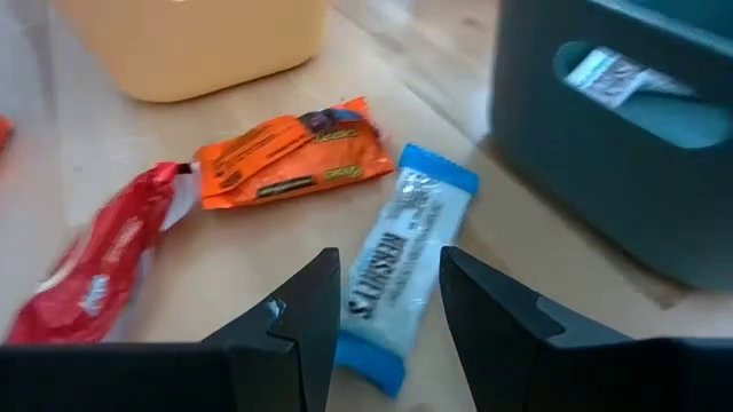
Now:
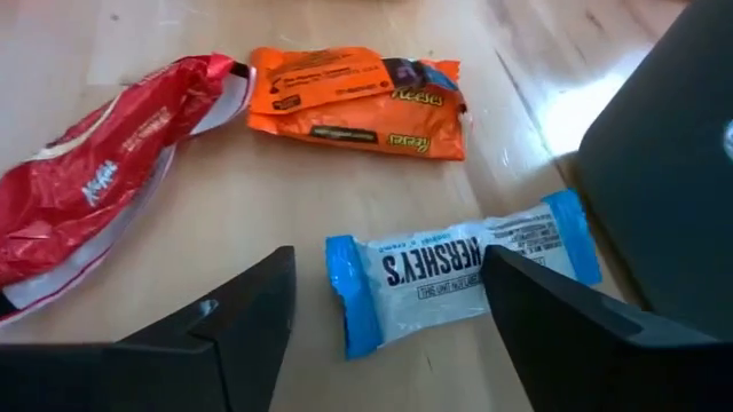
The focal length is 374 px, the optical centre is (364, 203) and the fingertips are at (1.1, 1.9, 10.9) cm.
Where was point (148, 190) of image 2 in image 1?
[139, 288]
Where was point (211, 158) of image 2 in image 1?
[186, 246]
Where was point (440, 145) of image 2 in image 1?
[370, 166]
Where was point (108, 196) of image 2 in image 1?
[106, 303]
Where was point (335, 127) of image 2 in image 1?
[275, 184]
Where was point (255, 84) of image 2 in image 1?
[202, 174]
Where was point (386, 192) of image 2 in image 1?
[339, 220]
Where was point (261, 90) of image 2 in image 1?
[207, 178]
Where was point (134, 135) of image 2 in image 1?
[113, 248]
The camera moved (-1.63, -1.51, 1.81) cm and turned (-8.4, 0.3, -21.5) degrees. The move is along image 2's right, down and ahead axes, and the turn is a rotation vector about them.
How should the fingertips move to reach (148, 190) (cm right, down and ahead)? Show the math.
Match in image 1: (139, 288)
Lens distortion: small
With the camera's turn undone = (139, 288) rotated by (8.4, -0.3, 21.5) degrees = (132, 146)
Shift in y = 146 - 190 = -44 px
Pixels from centre = 146 - 203 = -57 px
Depth = (focal length * move down - pixels from centre * move ahead) / shift = (374 * (-1.51) - (-57) * 1.81) / (-44) = (-564.74 - (-103.17)) / (-44) = -461.57 / (-44) = 10.5 cm
Right of the camera = (x - centre x) * depth / focal length = (148 - 364) * 10.5 / 374 = -6.1 cm
Down from the camera = (y - centre y) * depth / focal length = (190 - 203) * 10.5 / 374 = -0.4 cm
From the fingertips = (right, down, depth) - fingertips = (-6.1, -0.4, 10.5) - (1.1, 1.9, 10.9) = (-7.2, -2.3, -0.4) cm
Would closing now pinch that exact spot? no
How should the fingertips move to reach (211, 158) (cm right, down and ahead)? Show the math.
Match in image 1: (186, 246)
Lens distortion: small
With the camera's turn undone = (186, 246) rotated by (8.4, -0.3, 21.5) degrees = (189, 123)
Shift in y = 123 - 158 = -35 px
Pixels from centre = 123 - 203 = -80 px
Depth = (focal length * move down - pixels from centre * move ahead) / shift = (374 * (-1.51) - (-80) * 1.81) / (-35) = (-564.74 - (-144.8)) / (-35) = -419.94 / (-35) = 12.0 cm
Right of the camera = (x - centre x) * depth / focal length = (211 - 364) * 12.0 / 374 = -4.9 cm
Down from the camera = (y - centre y) * depth / focal length = (158 - 203) * 12.0 / 374 = -1.4 cm
From the fingertips = (right, down, depth) - fingertips = (-4.9, -1.4, 12.0) - (1.1, 1.9, 10.9) = (-6.0, -3.3, 1.1) cm
Would closing now pinch that exact spot? no
